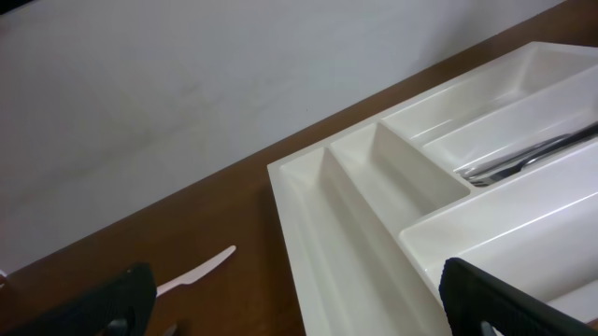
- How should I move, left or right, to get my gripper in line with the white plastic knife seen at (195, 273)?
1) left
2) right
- 1
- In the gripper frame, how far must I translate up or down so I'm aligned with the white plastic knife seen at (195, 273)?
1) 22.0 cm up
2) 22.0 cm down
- 2
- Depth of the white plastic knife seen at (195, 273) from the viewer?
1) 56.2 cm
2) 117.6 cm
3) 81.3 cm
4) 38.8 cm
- 4
